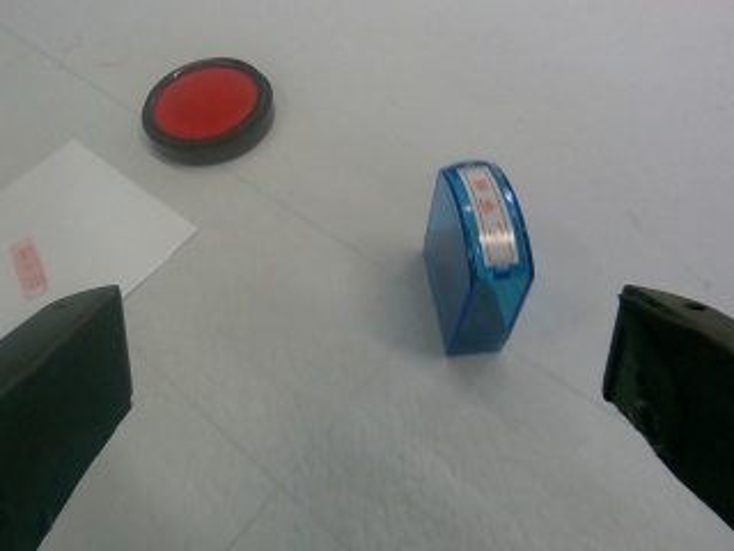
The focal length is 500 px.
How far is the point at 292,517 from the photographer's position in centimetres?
16.5

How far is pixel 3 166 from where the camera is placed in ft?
0.820

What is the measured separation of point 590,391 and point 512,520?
54 millimetres

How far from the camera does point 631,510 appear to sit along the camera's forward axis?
166mm

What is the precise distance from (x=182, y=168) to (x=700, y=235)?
0.236 meters

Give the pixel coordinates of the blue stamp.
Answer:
[475,253]

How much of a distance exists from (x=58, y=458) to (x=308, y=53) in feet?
0.894

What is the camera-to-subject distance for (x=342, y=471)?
0.564 ft

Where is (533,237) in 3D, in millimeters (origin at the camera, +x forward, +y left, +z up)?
(221, -70, 16)

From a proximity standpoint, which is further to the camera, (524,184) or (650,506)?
(524,184)

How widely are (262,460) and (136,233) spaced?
12.3 cm

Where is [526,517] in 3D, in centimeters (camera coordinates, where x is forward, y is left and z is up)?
(16.5, -5.1, -7.8)

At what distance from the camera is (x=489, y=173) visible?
167 mm

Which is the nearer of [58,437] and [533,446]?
[58,437]

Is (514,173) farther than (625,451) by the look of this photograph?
Yes

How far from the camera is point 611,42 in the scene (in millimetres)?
286

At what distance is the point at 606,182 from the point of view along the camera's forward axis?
0.235 meters

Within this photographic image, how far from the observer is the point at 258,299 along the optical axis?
20.6 cm
